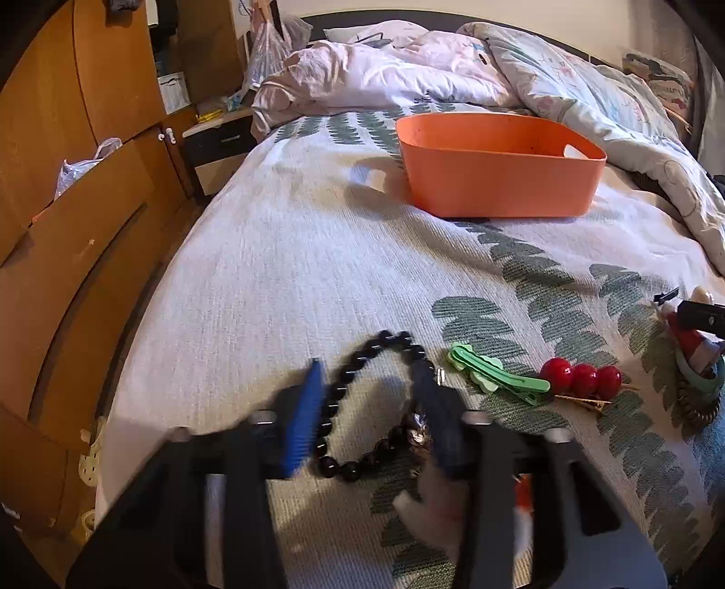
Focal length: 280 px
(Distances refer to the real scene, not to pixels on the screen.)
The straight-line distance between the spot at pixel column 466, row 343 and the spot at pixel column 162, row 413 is 18.0 centimeters.
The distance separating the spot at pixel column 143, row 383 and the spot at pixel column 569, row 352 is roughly 27.3 centimeters.
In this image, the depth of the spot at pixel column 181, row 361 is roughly 14.3 centimeters.
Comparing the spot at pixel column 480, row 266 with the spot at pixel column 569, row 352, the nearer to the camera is the spot at pixel column 569, row 352.
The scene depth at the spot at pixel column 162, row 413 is 11.9 centimeters.
